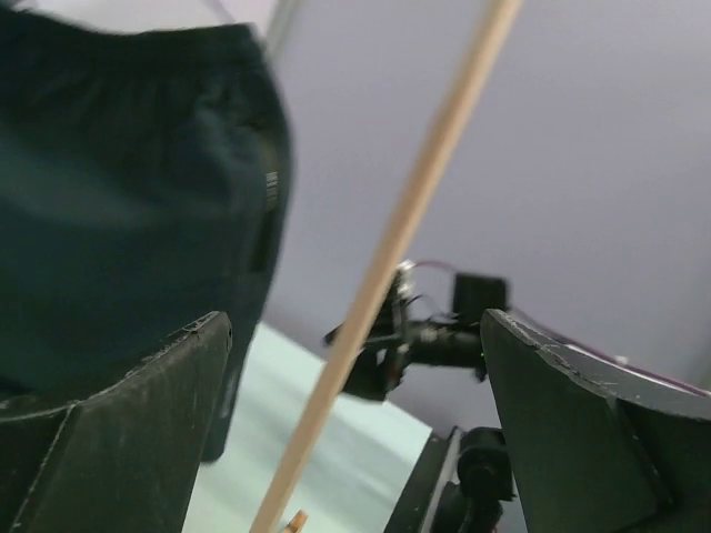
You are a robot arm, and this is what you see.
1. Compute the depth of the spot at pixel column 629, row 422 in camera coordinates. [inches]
2.7 in
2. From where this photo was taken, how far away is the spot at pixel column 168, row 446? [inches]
4.0 in
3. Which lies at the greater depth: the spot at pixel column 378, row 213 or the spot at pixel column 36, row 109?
the spot at pixel column 378, row 213
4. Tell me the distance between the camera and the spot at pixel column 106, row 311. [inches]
14.4 in
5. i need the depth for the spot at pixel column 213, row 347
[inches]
5.3 in
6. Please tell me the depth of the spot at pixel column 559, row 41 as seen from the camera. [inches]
30.2 in
